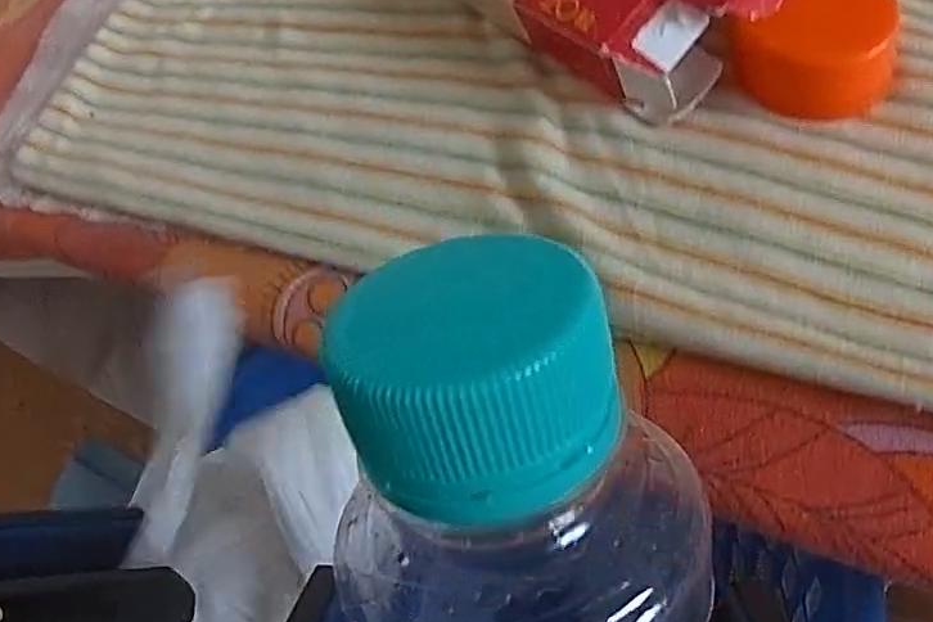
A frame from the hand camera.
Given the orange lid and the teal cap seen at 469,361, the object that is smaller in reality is the teal cap.
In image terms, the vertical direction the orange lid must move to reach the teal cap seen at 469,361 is down.
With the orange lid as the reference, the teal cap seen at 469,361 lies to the left in the picture.
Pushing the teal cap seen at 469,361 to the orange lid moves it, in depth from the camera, farther
